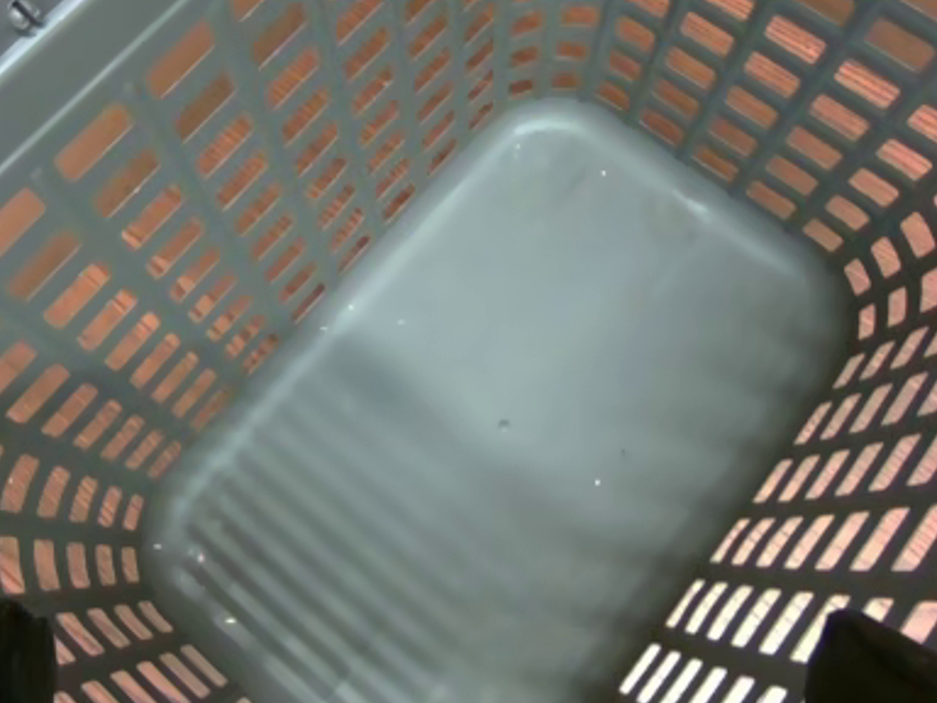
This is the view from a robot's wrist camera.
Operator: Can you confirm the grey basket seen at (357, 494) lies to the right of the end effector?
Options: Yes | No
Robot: No
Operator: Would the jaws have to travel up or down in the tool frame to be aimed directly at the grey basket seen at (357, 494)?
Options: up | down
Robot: down
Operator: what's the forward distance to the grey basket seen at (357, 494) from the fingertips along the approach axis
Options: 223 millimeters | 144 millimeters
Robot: 223 millimeters
